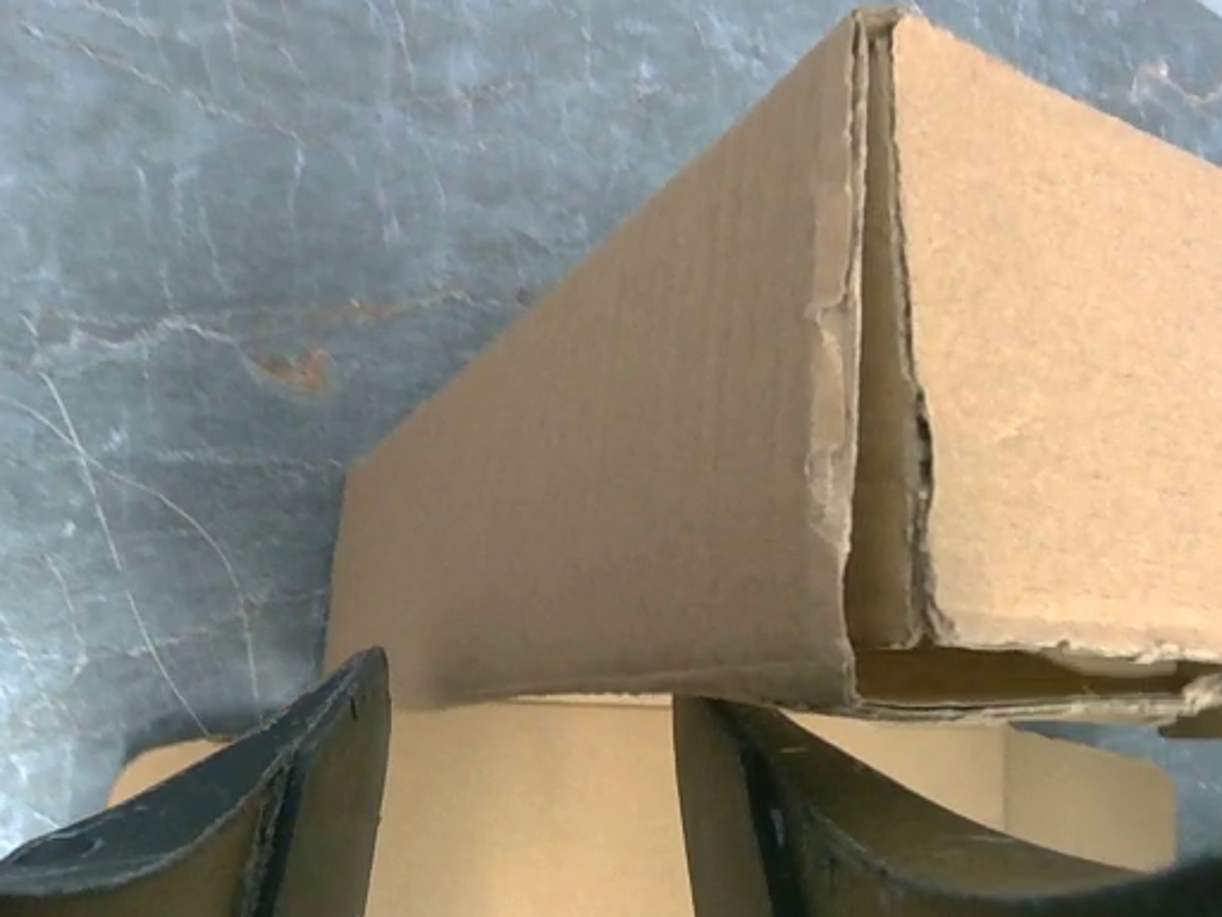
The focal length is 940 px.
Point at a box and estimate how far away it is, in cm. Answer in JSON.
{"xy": [896, 426], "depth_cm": 7.9}
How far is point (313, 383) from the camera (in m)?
0.24
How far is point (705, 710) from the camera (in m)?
0.12
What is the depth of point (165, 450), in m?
0.22
